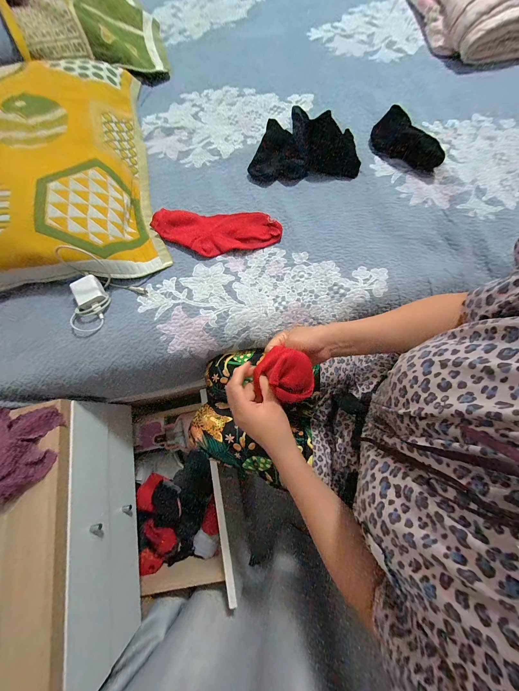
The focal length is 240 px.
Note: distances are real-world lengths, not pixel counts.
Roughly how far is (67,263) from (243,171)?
392 millimetres

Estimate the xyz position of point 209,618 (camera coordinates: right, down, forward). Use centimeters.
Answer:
(-9.5, 51.8, 44.7)

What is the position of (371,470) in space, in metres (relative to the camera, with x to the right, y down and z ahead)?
(0.111, 0.124, 0.234)

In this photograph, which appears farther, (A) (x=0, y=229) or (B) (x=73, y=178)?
(B) (x=73, y=178)

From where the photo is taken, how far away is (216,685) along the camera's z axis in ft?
1.070

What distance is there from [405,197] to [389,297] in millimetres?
223

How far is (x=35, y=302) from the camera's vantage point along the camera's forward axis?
42.5cm

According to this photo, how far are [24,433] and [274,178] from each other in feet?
2.152

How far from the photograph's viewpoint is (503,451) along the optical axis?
0.143 meters

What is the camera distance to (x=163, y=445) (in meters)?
0.630

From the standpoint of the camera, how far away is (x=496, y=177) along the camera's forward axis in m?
0.447

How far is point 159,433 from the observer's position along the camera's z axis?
0.633 meters

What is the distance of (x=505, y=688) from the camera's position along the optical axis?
11.7cm

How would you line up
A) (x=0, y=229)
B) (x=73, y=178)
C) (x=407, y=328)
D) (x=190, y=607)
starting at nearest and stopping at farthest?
(x=407, y=328)
(x=0, y=229)
(x=73, y=178)
(x=190, y=607)

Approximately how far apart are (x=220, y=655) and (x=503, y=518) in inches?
19.37

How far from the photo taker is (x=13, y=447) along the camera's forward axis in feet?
1.192

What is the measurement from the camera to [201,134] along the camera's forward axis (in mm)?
548

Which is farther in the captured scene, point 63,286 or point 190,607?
point 190,607

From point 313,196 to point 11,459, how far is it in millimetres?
694

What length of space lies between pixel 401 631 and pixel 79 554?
1.735 ft

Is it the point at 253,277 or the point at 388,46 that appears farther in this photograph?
the point at 388,46

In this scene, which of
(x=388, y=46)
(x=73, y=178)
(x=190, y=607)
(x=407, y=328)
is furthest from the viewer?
(x=388, y=46)

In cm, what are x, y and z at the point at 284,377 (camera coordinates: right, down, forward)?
(3.1, 3.9, 29.4)
